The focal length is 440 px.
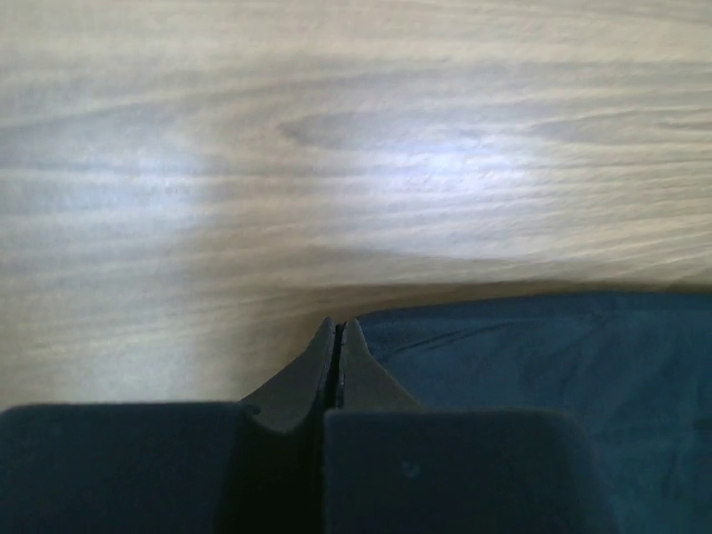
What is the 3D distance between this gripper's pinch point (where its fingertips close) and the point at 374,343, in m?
0.055

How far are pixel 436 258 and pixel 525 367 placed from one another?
0.266 feet

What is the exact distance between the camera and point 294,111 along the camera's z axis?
16.9cm

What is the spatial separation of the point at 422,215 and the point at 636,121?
120 mm

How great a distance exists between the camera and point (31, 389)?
170 mm

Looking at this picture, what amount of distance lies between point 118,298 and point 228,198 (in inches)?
2.31

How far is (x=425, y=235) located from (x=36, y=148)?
15.3cm

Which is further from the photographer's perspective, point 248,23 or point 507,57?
point 507,57

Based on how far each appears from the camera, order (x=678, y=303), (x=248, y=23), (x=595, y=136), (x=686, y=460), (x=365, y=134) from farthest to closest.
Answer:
(x=686, y=460) > (x=678, y=303) > (x=595, y=136) > (x=365, y=134) > (x=248, y=23)

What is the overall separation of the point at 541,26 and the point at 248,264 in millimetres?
162

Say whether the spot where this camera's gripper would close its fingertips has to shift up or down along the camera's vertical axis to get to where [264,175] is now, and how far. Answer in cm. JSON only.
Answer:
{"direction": "up", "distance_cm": 5.7}

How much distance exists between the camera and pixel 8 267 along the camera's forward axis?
158 mm

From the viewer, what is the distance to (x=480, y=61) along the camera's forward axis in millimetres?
184

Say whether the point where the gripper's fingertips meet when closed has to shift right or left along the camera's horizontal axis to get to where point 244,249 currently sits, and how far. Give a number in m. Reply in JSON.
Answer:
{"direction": "left", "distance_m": 0.041}

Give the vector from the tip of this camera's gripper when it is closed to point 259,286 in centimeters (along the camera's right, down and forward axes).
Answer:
(-3.5, -1.3, 3.4)

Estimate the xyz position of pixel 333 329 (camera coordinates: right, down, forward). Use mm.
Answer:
(-8, 17, 132)

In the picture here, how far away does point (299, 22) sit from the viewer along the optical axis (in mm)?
162

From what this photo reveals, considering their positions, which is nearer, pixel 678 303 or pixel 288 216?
pixel 288 216

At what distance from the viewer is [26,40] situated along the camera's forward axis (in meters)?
0.142

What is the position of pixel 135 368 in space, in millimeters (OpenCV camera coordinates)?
(-92, 40, 179)

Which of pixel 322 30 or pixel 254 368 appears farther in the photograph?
pixel 254 368

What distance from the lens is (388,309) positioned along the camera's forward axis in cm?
20.2

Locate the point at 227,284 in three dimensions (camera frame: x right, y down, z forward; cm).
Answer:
(-5.4, 0.5, 18.0)

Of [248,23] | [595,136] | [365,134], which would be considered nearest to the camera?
[248,23]

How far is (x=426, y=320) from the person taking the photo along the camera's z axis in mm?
205

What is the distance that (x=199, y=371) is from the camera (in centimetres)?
18.6

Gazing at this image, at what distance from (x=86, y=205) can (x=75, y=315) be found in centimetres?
4.3
